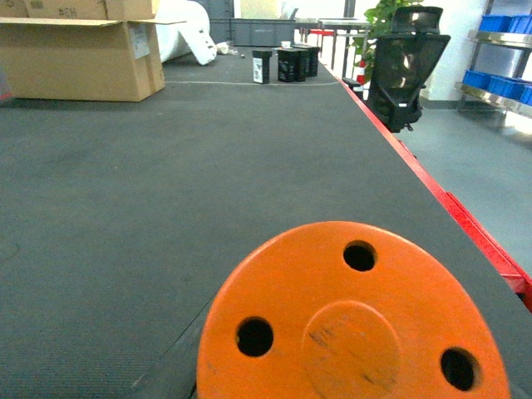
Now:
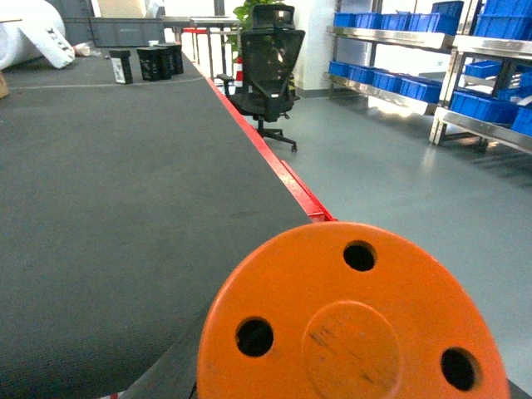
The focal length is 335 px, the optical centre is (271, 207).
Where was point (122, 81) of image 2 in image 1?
[259, 80]
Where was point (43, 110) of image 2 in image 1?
[192, 105]
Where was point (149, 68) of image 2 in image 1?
[286, 69]
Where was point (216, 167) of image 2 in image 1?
[368, 188]
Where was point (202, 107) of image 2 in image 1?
[341, 115]
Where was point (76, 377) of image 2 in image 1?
out of view
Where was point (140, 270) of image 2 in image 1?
hidden
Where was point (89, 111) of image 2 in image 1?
[231, 109]
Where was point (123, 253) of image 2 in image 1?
hidden
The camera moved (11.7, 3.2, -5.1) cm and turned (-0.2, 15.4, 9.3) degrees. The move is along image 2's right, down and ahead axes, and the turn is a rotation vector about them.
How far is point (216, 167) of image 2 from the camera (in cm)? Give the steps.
In image 1: (368, 188)
Lens distortion: small
Without the rotation = (368, 188) rotated by (0.2, -15.4, -9.3) degrees = (272, 180)
Shift in x = 272 - 216 = 56 px
Pixels from centre = 272 - 271 = 1 px
Depth = (focal length × move right - pixels from centre × move ahead) / shift = (335 × 11.7 - 1 × (-5.1)) / 56 = (3919.5 - (-5.1)) / 56 = 3924.6 / 56 = 70.1 cm
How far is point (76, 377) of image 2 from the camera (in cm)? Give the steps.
In image 1: out of view, so can't triangulate
Estimated depth ≈ 32.9 cm
